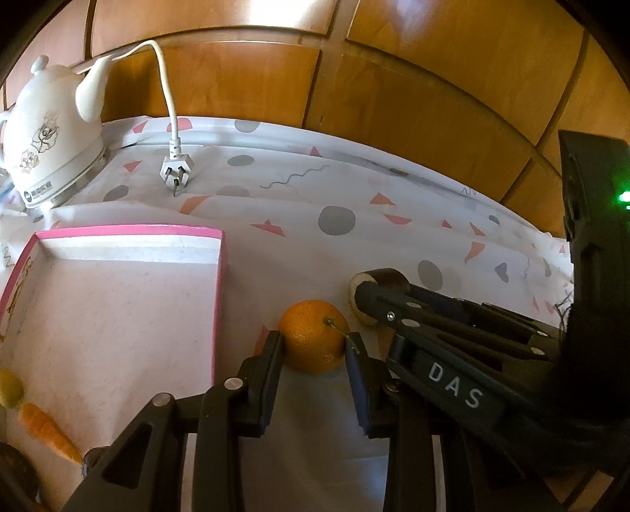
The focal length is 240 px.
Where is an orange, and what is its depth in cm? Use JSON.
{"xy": [314, 345], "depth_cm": 11.4}
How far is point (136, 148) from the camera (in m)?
0.227
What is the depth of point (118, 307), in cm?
11.6
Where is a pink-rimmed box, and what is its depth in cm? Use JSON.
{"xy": [108, 313], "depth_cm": 11.1}
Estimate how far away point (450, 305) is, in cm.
12.8
